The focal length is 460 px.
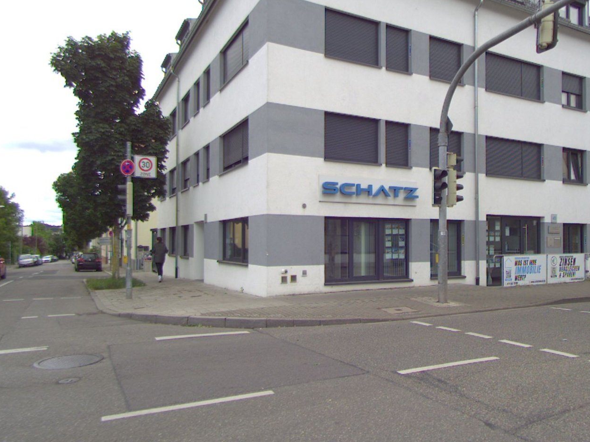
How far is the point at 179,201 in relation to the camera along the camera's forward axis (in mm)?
21008

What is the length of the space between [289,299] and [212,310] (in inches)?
77.4

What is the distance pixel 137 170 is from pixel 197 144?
193 inches

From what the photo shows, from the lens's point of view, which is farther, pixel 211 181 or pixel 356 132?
pixel 211 181

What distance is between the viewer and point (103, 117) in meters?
18.1

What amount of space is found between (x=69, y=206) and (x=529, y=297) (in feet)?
156

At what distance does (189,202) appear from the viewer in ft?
63.3

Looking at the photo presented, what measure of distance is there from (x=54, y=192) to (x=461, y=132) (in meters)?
46.0

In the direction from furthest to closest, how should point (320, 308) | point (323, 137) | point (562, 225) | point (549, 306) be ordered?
1. point (562, 225)
2. point (323, 137)
3. point (549, 306)
4. point (320, 308)

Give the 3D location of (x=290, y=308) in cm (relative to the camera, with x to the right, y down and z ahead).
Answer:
(-7, 165, 912)

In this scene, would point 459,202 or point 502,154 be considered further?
point 502,154

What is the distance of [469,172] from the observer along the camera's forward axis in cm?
1478

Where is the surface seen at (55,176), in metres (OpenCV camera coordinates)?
(-23.59, -4.19, 48.05)

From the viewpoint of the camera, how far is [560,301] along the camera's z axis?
1046 centimetres

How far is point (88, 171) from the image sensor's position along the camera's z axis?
1830cm

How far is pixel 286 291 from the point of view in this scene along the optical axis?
11.9 metres

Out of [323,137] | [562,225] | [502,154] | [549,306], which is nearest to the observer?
[549,306]

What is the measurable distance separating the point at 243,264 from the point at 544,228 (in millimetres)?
11021

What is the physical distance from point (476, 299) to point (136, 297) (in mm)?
8495

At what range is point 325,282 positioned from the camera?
1247cm

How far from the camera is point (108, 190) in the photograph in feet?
60.2

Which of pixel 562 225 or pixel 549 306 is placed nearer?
pixel 549 306

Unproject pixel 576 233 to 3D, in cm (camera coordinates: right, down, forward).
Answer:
(1112, 48, 1748)
